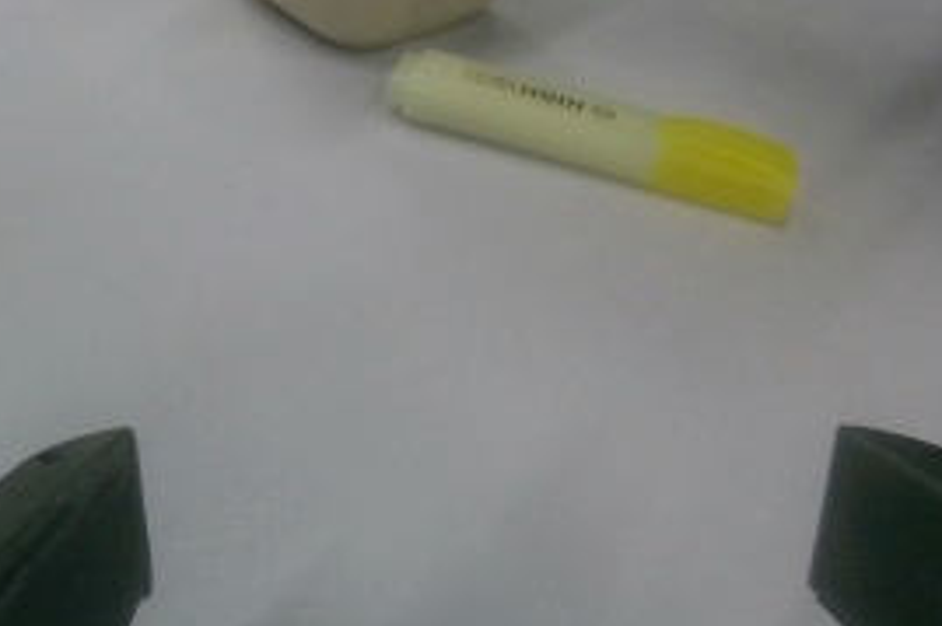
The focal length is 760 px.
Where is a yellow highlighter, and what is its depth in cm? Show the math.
Location: (702, 159)
Edges: (394, 75), (796, 187)
Size in pixels = √((796 - 394)² + (187 - 75)²) = 417 px
Physical size ≈ 11.9 cm
Depth = focal length · physical size / size in pixels = 760 · 11.9 / 417 = 21.7 cm
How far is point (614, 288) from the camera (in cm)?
19.6
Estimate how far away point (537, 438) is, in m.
0.16
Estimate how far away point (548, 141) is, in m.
0.22
